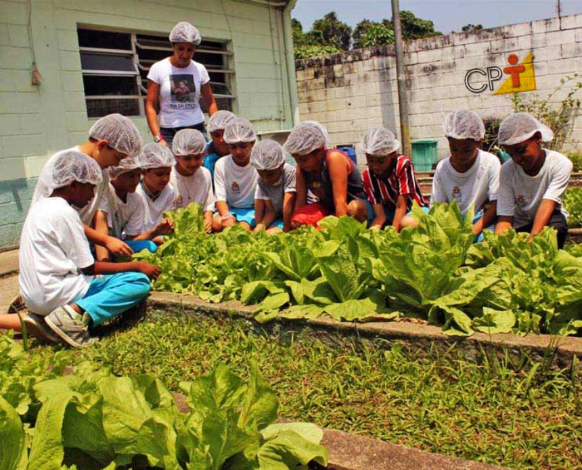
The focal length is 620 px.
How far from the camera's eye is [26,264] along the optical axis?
3855 mm

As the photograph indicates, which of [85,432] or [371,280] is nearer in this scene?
[85,432]

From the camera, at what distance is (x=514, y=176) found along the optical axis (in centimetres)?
443

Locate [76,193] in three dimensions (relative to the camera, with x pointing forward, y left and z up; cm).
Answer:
(389, 134, 26)

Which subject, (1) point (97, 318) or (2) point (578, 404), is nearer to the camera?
(2) point (578, 404)

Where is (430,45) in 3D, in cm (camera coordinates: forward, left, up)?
(1273, -286, 388)

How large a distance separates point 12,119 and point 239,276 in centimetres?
489

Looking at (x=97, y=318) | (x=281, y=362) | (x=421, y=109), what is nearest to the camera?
(x=281, y=362)

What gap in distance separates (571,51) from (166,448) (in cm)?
1156

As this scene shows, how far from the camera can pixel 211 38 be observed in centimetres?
1030

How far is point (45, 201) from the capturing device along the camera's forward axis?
379cm

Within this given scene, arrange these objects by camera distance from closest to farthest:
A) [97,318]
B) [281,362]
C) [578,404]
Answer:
[578,404] → [281,362] → [97,318]

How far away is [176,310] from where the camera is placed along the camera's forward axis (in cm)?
397

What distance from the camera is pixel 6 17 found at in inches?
287

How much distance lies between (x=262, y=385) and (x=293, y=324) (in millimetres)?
1385

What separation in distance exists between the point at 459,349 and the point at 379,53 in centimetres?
1156

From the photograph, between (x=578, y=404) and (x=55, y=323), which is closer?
(x=578, y=404)

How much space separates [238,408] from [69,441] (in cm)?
61

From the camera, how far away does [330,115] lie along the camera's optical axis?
46.8ft

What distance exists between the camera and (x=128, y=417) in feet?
6.54

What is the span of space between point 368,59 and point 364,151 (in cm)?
918

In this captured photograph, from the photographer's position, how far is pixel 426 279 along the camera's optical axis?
3.05m

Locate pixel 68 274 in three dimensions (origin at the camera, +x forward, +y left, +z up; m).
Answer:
(3.92, 1.40, -0.25)
